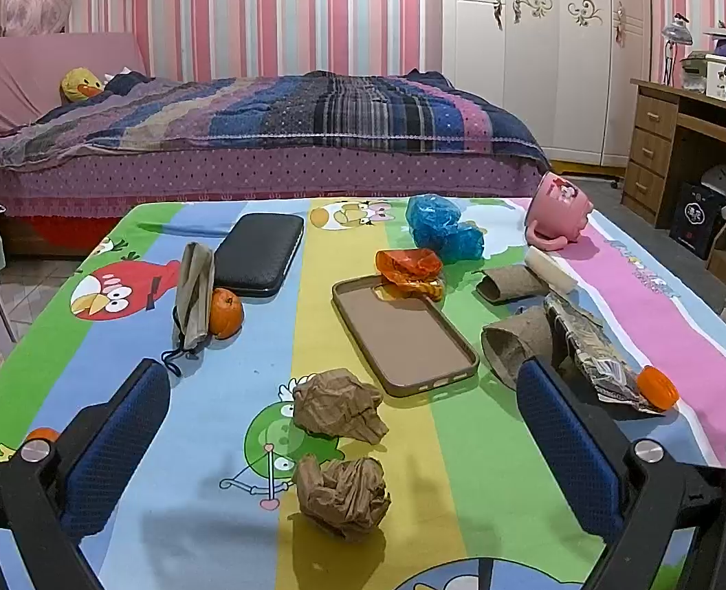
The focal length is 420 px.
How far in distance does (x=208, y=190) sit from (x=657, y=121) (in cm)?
215.7

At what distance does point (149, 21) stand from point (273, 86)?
1.665 m

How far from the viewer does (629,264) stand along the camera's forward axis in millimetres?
440

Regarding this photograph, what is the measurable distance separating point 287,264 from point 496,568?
33.0 cm

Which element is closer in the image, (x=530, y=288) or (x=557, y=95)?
(x=530, y=288)

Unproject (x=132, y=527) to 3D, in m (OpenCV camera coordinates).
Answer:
(-0.125, 0.136, 0.188)

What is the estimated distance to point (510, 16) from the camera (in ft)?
6.776

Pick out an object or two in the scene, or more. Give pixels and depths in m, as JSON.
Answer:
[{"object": "tangerine", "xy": [226, 313], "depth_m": 0.334}, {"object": "black case", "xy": [260, 254], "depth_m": 0.429}, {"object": "orange cap", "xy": [658, 388], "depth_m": 0.258}, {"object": "flattened snack wrapper", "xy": [588, 348], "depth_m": 0.260}, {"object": "brown phone case", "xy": [401, 332], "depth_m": 0.347}, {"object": "folded umbrella", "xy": [194, 298], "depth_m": 0.312}]

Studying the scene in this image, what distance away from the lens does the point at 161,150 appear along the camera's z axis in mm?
1143

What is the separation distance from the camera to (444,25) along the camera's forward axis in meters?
2.111

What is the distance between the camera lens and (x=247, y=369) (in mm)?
308

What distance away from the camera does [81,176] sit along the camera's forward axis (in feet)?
3.806

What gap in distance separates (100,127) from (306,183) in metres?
0.800

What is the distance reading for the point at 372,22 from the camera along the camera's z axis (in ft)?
8.531

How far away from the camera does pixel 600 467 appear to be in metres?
0.068

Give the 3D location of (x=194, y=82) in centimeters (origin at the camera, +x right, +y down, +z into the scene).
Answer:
(-127.2, -158.8, 274.8)

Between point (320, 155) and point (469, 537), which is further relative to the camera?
point (320, 155)

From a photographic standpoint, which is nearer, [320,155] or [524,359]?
[524,359]
